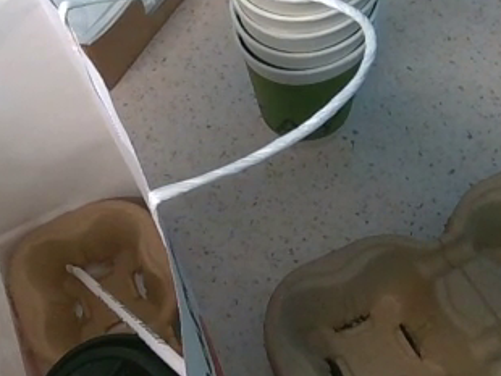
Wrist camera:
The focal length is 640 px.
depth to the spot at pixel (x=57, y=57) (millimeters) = 295
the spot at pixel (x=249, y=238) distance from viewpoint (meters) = 0.452
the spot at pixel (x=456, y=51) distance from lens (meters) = 0.511
